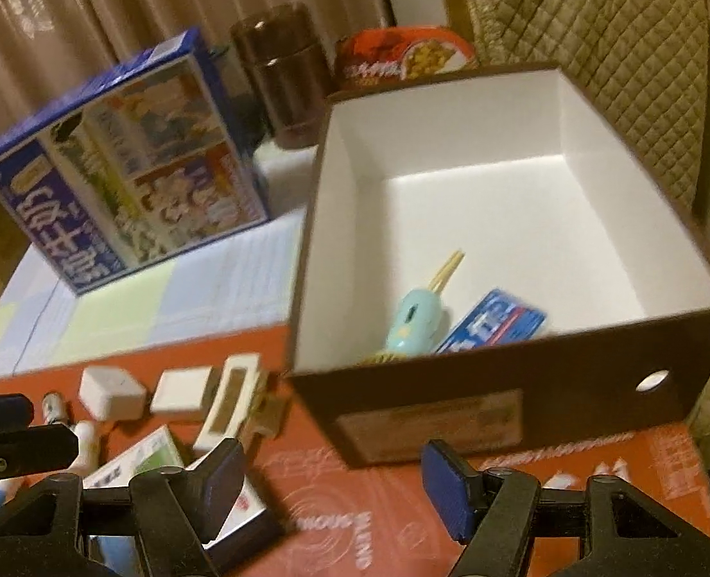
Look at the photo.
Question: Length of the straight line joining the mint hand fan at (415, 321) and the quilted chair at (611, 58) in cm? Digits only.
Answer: 58.6

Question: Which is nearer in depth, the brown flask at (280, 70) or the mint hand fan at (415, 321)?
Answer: mint hand fan

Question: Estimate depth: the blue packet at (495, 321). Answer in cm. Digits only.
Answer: 32.7

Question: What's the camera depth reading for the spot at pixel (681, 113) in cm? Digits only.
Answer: 63.9

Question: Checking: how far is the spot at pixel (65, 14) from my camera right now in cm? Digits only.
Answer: 120.6

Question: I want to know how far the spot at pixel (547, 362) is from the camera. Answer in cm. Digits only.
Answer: 21.8

